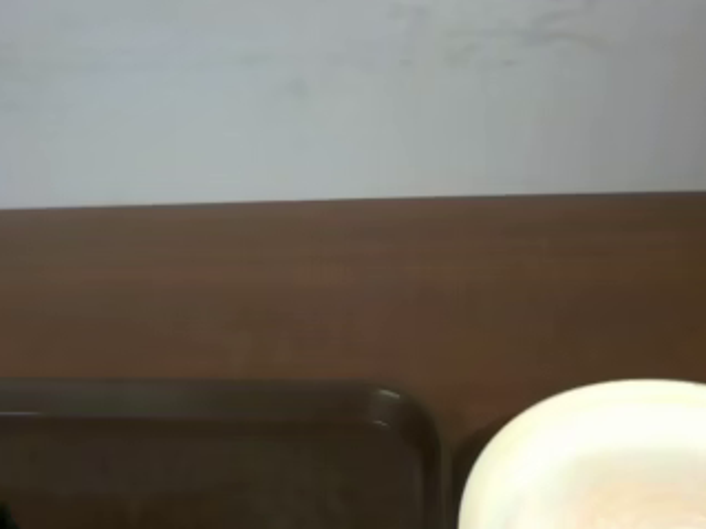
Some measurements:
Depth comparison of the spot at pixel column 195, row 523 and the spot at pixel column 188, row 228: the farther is the spot at pixel column 188, row 228.
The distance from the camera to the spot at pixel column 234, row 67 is 58.4 cm.
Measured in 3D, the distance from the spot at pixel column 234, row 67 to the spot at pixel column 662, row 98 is 34.7 cm.
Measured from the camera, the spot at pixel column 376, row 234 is 57.0 cm away.
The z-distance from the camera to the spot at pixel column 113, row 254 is 56.3 cm.
